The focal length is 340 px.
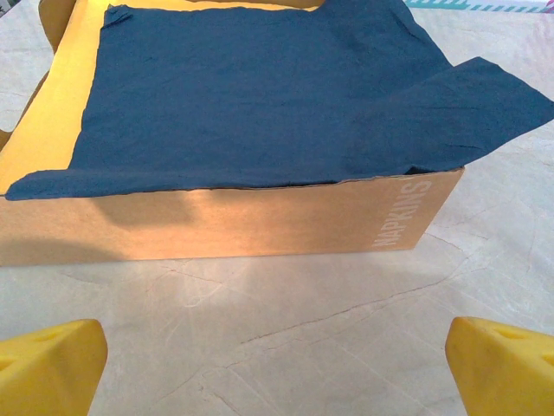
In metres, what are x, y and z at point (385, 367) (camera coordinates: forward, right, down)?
(0.137, 0.046, 0.064)

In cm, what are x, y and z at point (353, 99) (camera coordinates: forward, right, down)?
(19.3, 4.6, -6.3)

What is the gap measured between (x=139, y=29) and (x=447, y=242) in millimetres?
230

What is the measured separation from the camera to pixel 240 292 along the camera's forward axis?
15.5cm

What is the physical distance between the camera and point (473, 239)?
17.5cm

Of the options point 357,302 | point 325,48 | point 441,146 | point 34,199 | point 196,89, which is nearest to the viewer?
point 34,199

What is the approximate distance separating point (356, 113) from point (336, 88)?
2.6 cm

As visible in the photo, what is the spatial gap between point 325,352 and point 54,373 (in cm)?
9.9

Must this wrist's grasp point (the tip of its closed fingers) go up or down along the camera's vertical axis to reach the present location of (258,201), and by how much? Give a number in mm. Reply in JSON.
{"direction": "up", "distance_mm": 38}

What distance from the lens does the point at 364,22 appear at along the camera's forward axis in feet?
0.705

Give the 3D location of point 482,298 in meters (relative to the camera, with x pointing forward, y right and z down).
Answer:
(0.156, 0.097, 0.041)

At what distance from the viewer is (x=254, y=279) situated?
0.523 feet

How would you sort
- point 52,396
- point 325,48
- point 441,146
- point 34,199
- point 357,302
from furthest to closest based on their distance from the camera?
point 325,48 → point 357,302 → point 441,146 → point 34,199 → point 52,396

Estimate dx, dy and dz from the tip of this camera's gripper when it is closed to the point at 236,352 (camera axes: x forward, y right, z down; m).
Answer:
(0.046, -0.015, 0.024)

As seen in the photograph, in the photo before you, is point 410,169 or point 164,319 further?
point 164,319

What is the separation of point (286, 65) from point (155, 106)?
3.33 inches

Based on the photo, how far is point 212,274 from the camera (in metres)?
0.160

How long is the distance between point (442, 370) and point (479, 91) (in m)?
0.115

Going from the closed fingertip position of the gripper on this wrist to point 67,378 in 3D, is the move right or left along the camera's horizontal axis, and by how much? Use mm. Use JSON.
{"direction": "left", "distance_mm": 48}

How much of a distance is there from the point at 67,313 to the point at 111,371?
3.5cm

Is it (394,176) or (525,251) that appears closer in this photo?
(394,176)

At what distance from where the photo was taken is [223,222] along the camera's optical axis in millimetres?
136

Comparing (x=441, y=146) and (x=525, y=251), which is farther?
(x=525, y=251)

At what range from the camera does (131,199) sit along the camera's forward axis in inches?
4.68

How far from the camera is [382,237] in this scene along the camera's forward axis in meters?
0.158

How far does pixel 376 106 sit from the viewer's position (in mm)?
178

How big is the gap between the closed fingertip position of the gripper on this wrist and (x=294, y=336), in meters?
0.055
